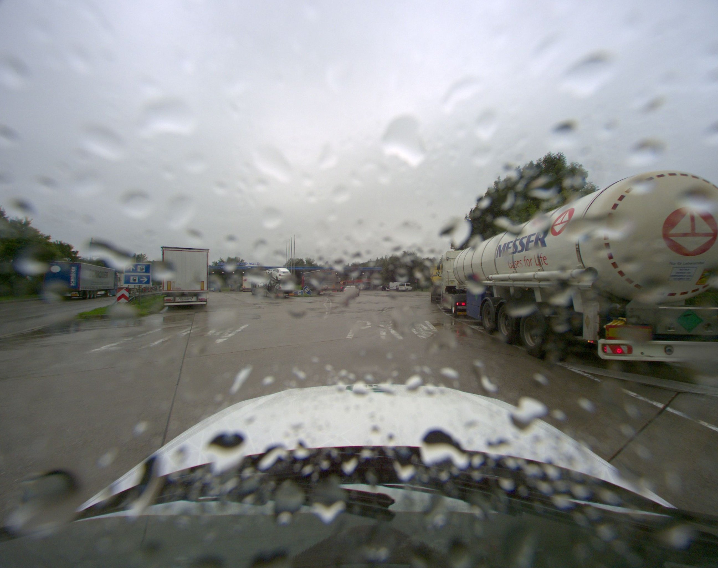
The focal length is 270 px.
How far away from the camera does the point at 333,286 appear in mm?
42596

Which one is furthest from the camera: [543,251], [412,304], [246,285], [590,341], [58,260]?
[246,285]

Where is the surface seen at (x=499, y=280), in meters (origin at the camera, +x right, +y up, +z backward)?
(4.05, 0.07, -8.01)

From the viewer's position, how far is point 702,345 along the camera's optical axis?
3.71 m

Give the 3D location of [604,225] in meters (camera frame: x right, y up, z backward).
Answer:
(3.64, 0.85, -4.07)

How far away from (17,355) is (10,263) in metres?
46.0

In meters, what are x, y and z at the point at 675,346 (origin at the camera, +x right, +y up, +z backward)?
(4.34, -0.88, -3.74)

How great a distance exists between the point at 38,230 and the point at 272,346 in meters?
45.8

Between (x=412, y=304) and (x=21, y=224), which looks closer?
(x=412, y=304)

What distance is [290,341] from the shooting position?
717cm

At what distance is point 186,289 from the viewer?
1753 cm

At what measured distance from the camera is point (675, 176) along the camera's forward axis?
3993 millimetres

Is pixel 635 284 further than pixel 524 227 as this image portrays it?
No

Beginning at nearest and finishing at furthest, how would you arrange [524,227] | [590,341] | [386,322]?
[590,341] < [524,227] < [386,322]

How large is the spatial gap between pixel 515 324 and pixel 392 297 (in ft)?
85.6

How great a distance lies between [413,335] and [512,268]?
3.17 m

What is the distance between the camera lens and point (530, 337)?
19.2ft

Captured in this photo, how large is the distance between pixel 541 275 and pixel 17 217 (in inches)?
1953

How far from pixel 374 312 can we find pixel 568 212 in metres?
10.3

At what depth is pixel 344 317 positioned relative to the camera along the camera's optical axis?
1225 cm

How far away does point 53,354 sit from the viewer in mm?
5970

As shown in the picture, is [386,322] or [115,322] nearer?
[386,322]

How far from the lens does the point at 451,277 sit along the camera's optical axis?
50.9 ft
